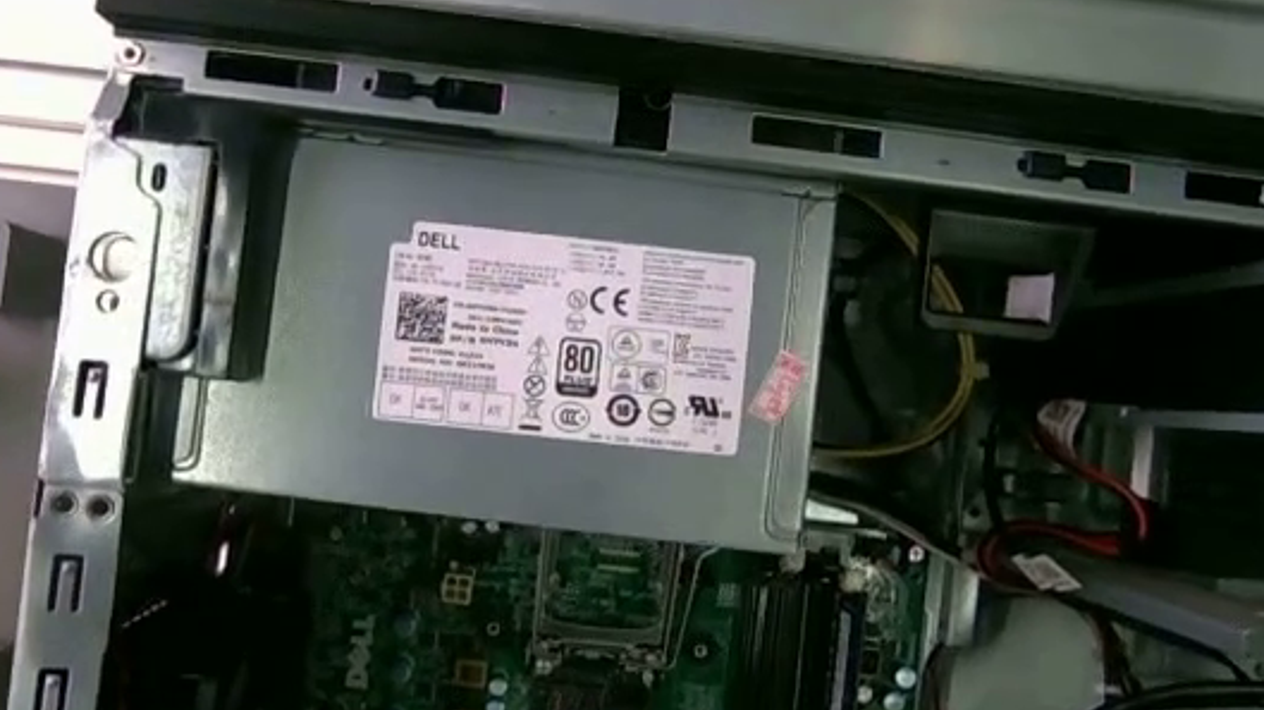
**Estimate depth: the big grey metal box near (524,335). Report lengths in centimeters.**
20.1 cm or so.

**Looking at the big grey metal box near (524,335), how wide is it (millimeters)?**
About 78 mm.

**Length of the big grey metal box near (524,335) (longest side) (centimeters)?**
I'd guess 11.4 cm.

